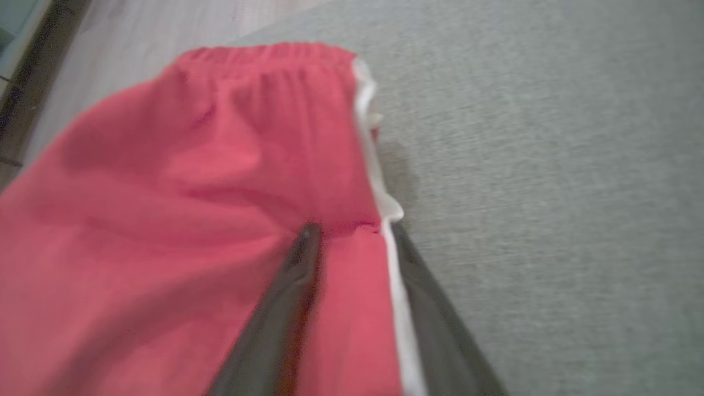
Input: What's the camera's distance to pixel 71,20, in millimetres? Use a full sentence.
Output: The depth of pixel 71,20 is 1439mm.
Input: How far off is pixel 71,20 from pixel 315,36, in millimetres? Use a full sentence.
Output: The 3D distance between pixel 315,36 and pixel 71,20 comes to 2258mm.
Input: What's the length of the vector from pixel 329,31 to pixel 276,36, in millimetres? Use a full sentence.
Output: From pixel 329,31 to pixel 276,36 it is 61mm.
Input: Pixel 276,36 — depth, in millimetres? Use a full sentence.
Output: Pixel 276,36 appears at a camera distance of 224mm.
